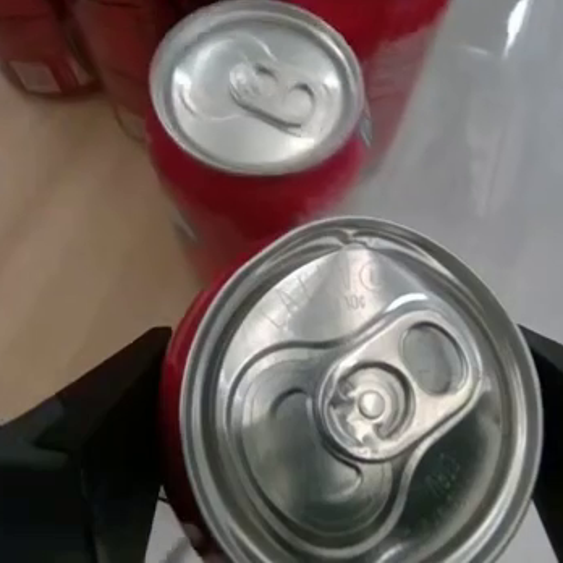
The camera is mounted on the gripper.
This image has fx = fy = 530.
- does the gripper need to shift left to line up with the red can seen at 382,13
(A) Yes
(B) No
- (B)
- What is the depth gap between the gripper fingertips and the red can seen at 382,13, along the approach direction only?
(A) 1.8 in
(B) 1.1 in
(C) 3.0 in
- (C)
